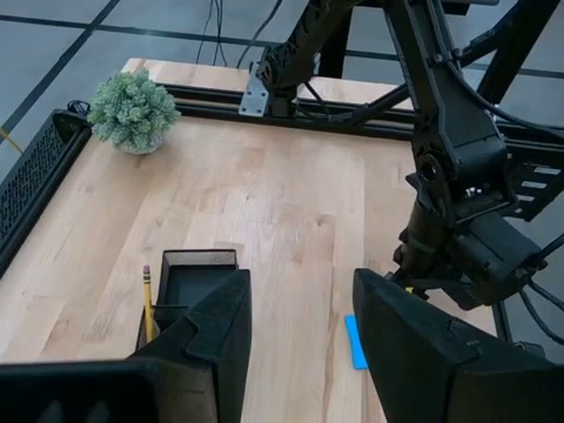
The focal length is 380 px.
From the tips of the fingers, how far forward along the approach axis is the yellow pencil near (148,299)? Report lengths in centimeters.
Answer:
28.2 centimetres
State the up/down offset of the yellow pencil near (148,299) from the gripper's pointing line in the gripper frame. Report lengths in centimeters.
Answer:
18.5 centimetres down
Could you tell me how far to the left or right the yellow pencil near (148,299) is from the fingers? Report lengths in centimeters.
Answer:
15.0 centimetres left
